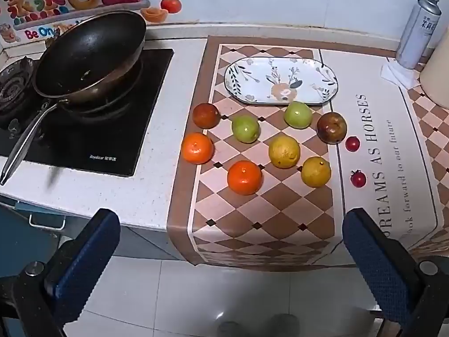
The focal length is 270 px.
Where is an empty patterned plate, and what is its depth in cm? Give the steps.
Location: (281, 80)
Opposite edges: (222, 78), (337, 80)
Span in the image = sqrt((337 - 222)^2 + (80 - 78)^2) = 115 px
Physical span: about 28.0 cm
Depth = focal length * physical span / span in the image = 270 * 28.0 / 115 = 65.7 cm
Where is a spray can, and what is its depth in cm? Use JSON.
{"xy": [416, 33], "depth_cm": 58.9}
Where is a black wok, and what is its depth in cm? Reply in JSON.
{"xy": [91, 60], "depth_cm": 63.4}
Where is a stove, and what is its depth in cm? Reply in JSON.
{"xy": [73, 135], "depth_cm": 56.7}
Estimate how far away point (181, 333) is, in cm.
89.1
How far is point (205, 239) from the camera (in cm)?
44.7
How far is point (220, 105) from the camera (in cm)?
61.0
